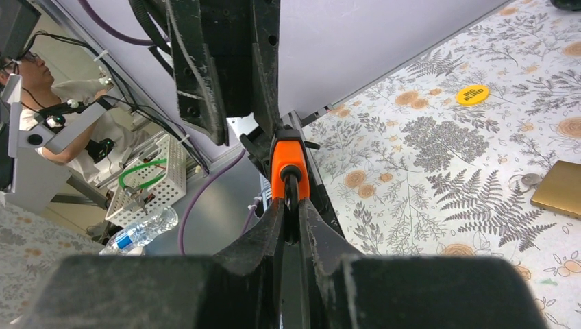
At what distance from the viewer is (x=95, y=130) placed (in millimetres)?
1363

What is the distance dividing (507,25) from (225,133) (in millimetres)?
689

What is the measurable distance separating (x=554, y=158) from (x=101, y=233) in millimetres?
3094

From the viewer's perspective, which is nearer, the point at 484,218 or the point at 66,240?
the point at 484,218

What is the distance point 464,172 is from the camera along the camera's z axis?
0.414 m

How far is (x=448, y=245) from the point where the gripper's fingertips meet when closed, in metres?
0.291

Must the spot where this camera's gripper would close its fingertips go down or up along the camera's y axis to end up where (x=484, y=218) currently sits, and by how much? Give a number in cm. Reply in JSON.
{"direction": "down", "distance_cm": 4.3}

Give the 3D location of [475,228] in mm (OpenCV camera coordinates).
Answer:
(220, 73, 354)

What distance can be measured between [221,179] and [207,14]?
22.64 inches

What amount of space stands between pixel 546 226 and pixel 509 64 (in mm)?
337

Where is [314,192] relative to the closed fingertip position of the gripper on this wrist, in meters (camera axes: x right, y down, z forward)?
(0.039, 0.027, 0.391)

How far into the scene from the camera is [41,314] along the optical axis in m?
0.031

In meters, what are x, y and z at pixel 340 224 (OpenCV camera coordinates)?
(0.075, 0.089, 0.466)

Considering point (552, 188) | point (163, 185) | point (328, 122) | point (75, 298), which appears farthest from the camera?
point (163, 185)

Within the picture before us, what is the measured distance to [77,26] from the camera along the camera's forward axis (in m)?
0.619

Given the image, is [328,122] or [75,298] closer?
[75,298]

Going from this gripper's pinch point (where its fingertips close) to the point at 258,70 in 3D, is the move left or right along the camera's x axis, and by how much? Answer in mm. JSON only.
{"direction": "left", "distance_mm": 24}

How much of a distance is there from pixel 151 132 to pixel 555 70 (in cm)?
147.4

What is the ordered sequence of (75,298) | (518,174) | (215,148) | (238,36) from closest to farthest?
(75,298) → (238,36) → (518,174) → (215,148)

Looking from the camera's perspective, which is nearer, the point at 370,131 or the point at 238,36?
the point at 238,36

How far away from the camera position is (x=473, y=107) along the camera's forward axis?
490mm

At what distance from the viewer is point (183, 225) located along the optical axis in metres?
0.688

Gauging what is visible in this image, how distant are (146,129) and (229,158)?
0.868 meters

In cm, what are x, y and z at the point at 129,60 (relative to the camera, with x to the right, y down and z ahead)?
(-37.9, -24.8, 68.0)

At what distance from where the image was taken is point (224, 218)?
639 mm

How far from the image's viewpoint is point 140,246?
71.1cm

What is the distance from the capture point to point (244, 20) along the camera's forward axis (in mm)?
231
